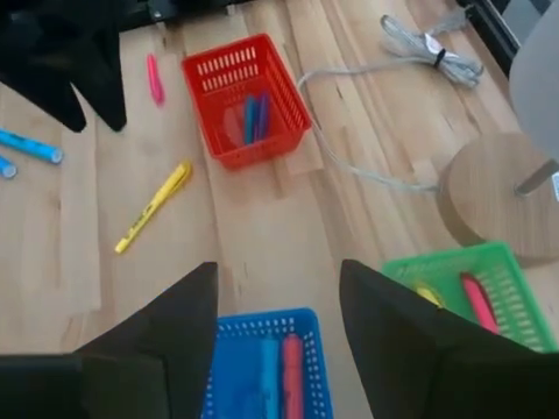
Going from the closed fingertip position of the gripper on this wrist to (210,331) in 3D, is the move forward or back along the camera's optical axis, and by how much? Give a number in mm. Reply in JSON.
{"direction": "back", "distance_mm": 22}

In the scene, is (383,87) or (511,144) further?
(383,87)

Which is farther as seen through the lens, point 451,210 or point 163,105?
point 163,105

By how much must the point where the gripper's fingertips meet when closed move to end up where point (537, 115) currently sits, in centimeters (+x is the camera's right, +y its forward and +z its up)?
(16.5, 14.7, 8.0)

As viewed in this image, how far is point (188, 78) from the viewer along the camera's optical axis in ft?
1.453

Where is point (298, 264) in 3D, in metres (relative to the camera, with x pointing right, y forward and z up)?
(0.019, 0.402, -0.058)

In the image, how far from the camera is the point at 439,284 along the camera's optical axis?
384mm

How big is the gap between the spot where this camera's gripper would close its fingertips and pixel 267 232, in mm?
309

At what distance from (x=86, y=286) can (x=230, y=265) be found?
0.528ft

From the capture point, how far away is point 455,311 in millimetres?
375

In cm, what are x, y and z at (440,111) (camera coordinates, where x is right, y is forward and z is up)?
(19.5, 47.7, 12.0)

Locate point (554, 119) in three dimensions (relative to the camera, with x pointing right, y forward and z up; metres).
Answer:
(0.169, 0.248, 0.056)

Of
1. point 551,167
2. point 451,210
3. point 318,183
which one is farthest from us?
point 318,183

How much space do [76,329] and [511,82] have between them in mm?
445

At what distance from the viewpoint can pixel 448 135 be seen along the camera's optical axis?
462 mm

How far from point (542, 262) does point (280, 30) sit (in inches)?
16.81

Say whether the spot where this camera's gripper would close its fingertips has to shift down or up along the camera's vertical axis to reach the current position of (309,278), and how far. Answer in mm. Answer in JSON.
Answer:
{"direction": "down", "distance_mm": 53}

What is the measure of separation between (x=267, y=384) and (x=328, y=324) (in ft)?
0.276

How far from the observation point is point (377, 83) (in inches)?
19.55

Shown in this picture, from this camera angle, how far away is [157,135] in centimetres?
47.5

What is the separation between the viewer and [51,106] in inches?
8.87

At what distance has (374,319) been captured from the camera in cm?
8.5

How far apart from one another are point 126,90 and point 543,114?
1.543ft

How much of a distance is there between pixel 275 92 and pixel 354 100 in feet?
0.330

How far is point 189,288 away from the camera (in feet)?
0.271

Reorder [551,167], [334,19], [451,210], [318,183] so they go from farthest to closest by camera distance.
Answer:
[334,19], [318,183], [451,210], [551,167]

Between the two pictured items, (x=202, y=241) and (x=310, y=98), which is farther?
(x=310, y=98)
